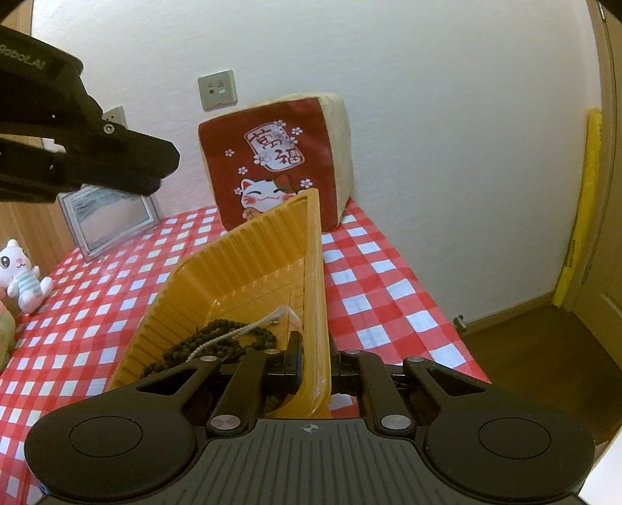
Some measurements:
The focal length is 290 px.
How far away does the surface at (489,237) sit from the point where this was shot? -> 0.900 meters
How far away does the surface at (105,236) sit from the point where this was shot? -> 0.562 meters
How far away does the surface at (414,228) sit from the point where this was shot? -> 0.841 meters
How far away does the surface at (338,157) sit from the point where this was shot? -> 0.425 meters
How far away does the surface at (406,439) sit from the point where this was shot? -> 0.050 meters
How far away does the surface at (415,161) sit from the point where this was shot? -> 0.730 meters
